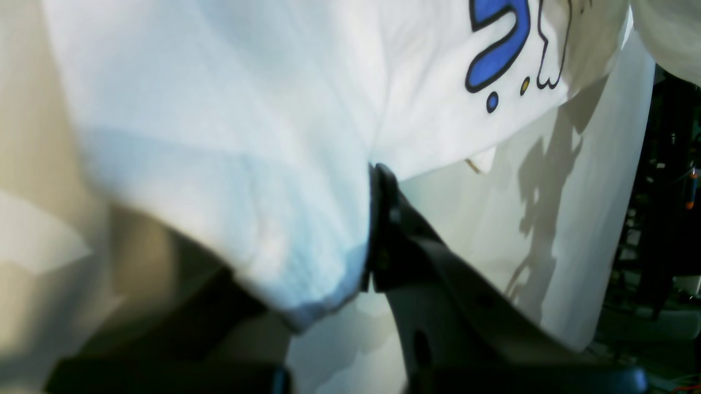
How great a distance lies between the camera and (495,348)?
0.052 meters

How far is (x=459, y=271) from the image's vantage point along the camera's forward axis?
2.84 inches

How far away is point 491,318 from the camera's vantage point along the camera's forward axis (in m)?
0.060

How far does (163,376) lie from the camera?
0.039 m

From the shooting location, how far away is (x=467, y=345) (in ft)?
0.194

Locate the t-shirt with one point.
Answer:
[219,136]

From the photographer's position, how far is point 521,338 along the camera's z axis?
0.182 ft

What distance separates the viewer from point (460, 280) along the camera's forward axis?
69 millimetres
